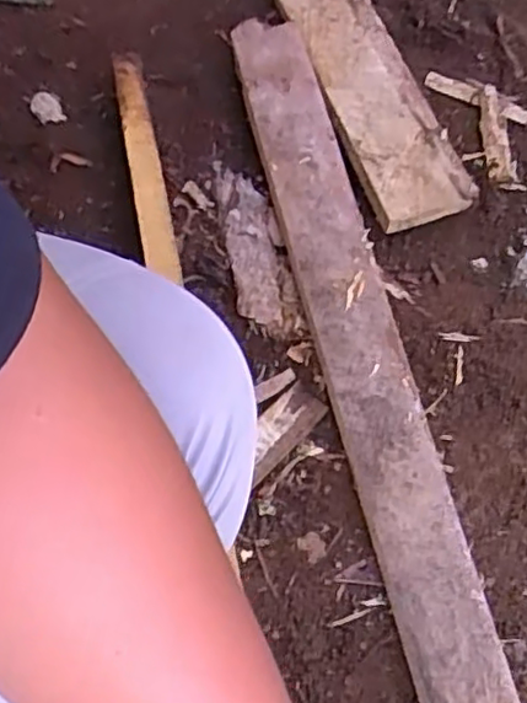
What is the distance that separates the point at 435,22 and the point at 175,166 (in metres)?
0.308

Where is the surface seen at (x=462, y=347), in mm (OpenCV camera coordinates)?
(158, -3, 589)

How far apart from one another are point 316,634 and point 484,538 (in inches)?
5.58

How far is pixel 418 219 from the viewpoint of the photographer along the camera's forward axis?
0.608 metres

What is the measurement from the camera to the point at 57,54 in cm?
67.6

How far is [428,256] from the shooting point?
2.062 feet

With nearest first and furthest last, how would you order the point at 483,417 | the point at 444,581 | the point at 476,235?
the point at 444,581 → the point at 483,417 → the point at 476,235

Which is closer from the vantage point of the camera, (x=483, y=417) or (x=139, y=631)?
(x=139, y=631)

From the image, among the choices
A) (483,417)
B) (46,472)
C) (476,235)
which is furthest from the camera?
(476,235)

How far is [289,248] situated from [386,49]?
229 millimetres

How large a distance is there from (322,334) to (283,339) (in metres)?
0.039

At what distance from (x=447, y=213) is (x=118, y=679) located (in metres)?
0.482

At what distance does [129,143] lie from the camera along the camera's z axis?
594mm

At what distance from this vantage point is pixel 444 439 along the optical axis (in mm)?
551

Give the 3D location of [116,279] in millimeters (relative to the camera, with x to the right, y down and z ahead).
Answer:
(-63, -30, 341)

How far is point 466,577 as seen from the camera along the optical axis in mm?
497

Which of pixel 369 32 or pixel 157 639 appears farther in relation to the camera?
pixel 369 32

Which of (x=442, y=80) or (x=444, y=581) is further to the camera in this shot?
(x=442, y=80)

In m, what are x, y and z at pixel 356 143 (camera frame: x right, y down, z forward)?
(0.078, -0.169, 0.633)

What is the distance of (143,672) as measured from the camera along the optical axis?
0.772 feet

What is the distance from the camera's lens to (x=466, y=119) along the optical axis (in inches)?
27.79

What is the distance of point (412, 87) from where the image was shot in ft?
2.205

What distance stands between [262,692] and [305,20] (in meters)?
0.596
